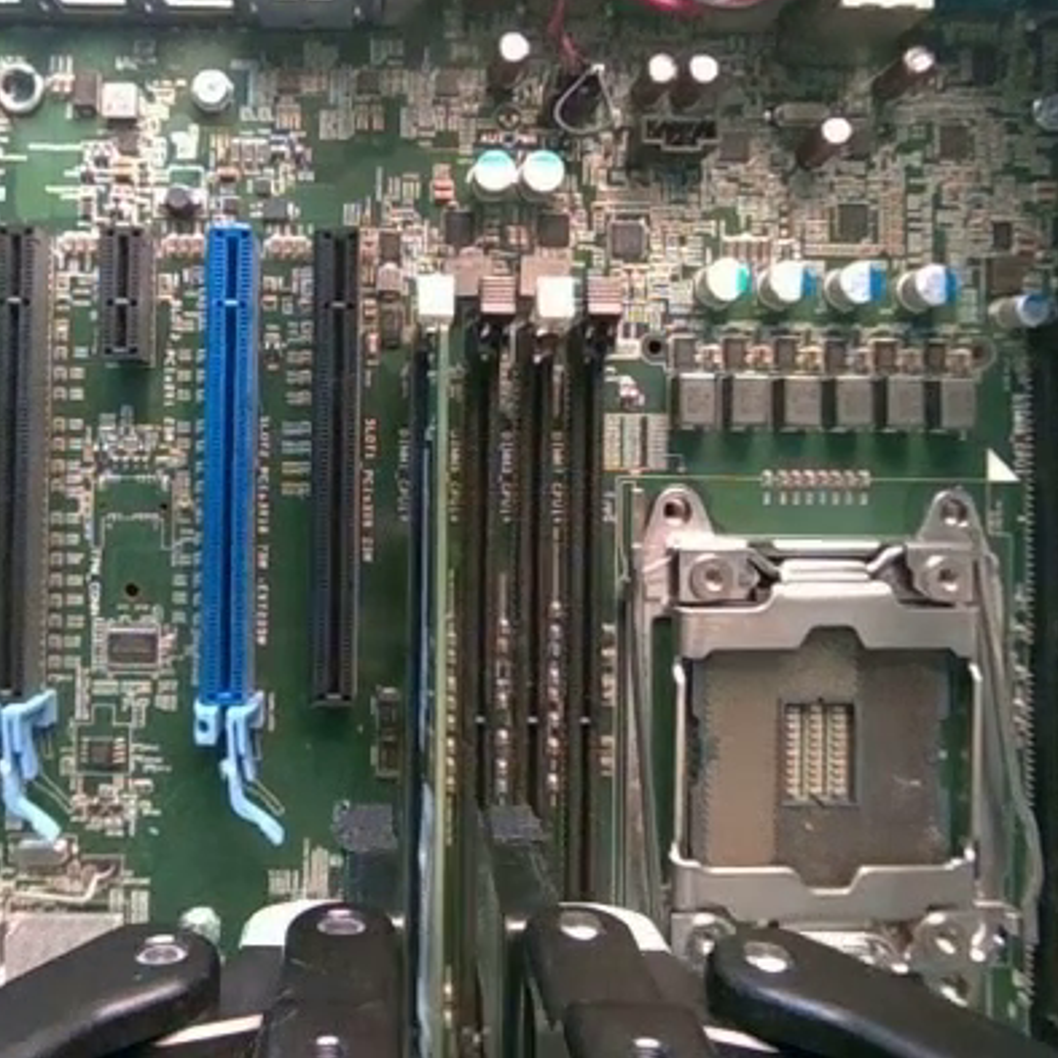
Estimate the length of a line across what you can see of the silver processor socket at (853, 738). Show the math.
True span ≈ 6.7 cm
Endpoints: (676, 760), (1009, 720)
Span in pixels = sqrt((1009 - 676)^2 + (760 - 720)^2) = 335 px
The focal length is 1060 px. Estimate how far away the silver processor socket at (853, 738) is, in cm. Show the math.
Distance = focal length * true span / span in pixels = 1060 * 6.7 / 335 = 21.2 cm
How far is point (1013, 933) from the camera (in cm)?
20.6
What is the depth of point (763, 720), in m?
0.207
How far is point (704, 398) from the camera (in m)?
0.206
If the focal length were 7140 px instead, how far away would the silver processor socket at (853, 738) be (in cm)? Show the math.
Distance = focal length * true span / span in pixels = 7140 * 6.7 / 335 = 142.8 cm
